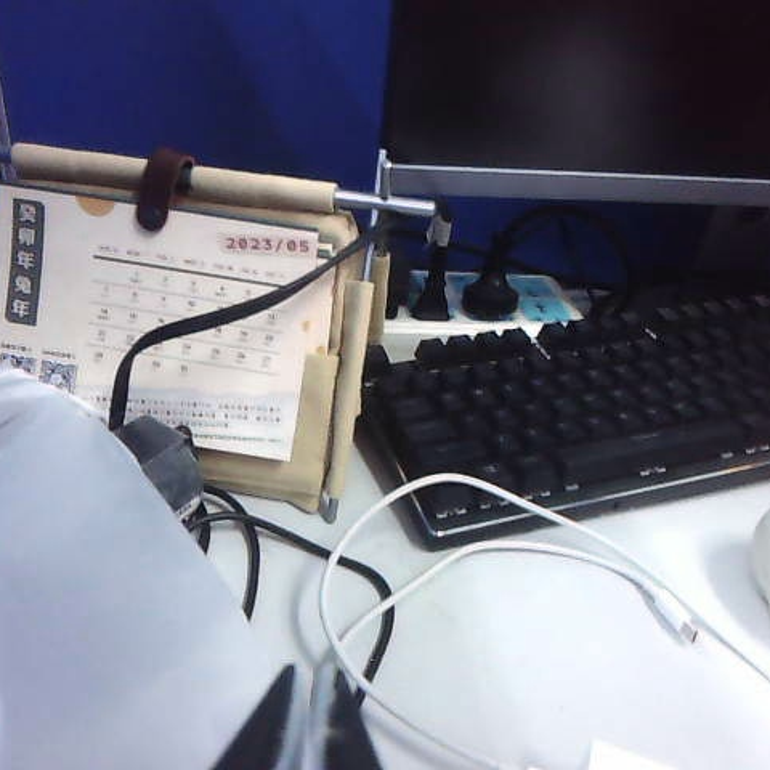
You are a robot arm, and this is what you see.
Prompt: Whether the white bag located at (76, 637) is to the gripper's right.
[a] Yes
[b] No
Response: b

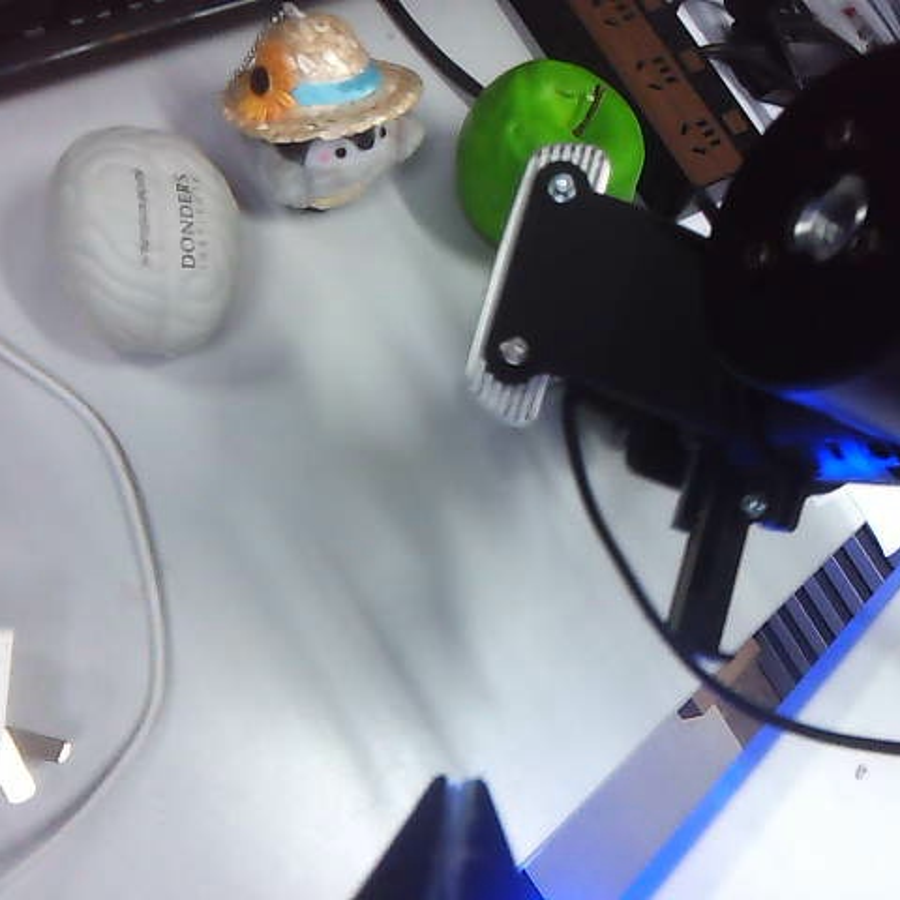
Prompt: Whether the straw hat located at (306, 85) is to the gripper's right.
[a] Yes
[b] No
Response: b

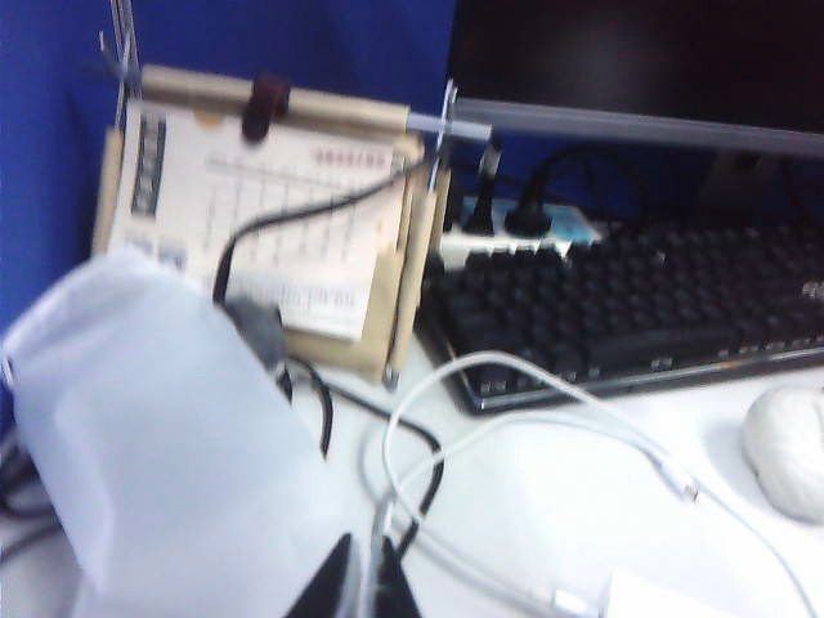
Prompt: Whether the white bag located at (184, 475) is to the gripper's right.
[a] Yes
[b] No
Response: b

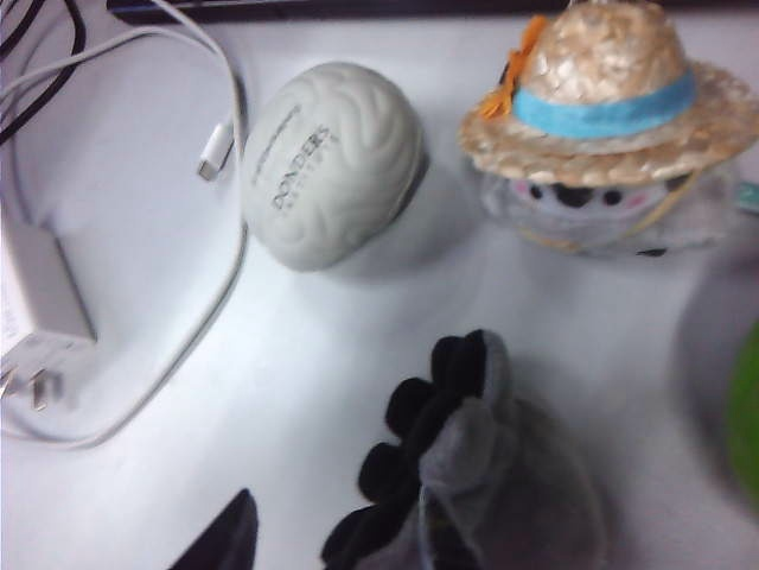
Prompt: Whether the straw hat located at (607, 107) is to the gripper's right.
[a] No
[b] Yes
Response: b

